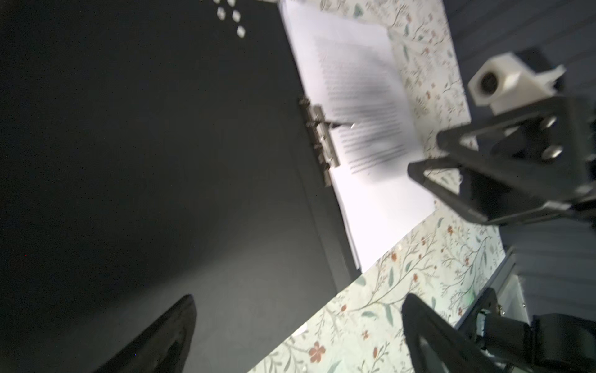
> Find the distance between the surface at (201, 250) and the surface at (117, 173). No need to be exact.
about 3 in
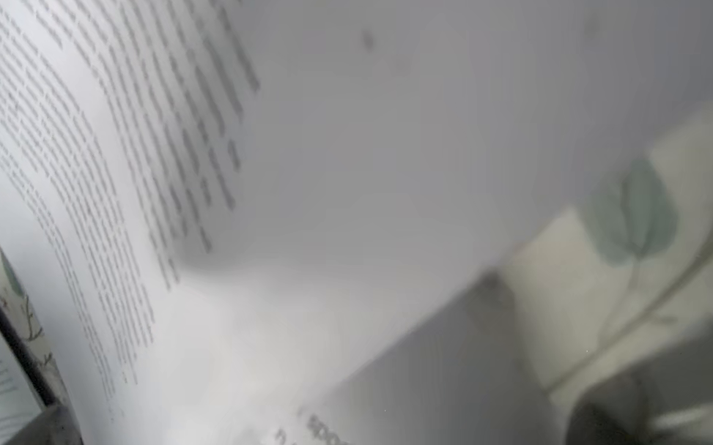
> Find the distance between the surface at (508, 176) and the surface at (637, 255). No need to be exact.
about 1 in
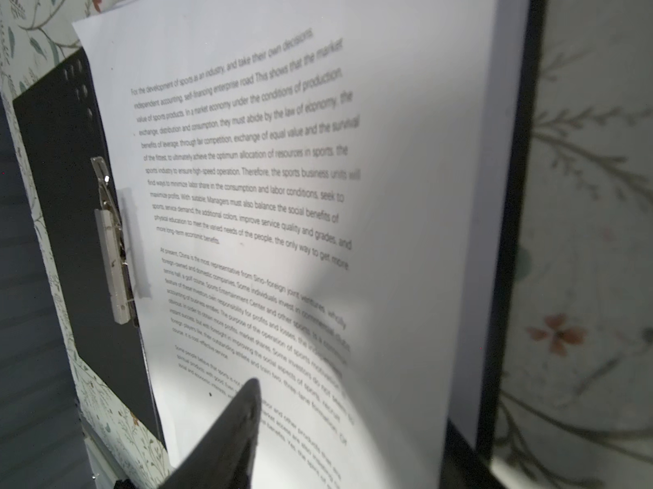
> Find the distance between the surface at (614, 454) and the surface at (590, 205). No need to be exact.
about 2 in
